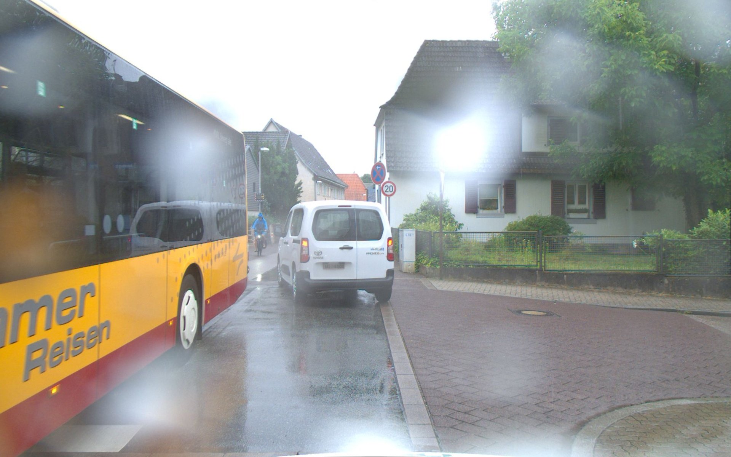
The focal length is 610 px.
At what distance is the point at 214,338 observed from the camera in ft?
25.4

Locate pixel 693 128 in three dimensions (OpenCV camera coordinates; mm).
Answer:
(10141, -2896, 19352)

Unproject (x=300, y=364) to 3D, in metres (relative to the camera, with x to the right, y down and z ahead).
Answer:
(-1.18, 2.21, 10.22)

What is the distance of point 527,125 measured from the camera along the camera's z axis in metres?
25.2

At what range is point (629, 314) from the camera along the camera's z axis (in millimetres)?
11089

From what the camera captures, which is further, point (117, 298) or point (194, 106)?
point (194, 106)

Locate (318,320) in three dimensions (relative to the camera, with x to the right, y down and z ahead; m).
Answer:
(-0.90, 1.54, 10.41)

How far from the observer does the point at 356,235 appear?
34.8ft

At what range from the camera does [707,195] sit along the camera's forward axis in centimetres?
2210

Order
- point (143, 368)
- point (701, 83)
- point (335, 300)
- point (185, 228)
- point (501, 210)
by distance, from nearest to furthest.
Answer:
point (143, 368)
point (185, 228)
point (335, 300)
point (701, 83)
point (501, 210)

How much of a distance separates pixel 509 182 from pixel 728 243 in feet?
37.5

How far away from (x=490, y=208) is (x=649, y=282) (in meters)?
11.0

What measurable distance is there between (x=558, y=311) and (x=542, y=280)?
3.83m

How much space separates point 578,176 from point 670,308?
509 inches

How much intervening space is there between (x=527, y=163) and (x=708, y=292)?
39.1 ft

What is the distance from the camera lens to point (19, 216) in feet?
21.0

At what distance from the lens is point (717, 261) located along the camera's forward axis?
544 inches

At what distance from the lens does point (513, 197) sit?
2474 centimetres

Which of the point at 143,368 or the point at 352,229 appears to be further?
the point at 352,229

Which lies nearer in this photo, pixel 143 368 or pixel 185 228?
pixel 143 368

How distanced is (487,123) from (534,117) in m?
1.98

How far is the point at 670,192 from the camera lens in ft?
82.3

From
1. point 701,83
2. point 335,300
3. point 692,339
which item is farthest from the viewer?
point 701,83
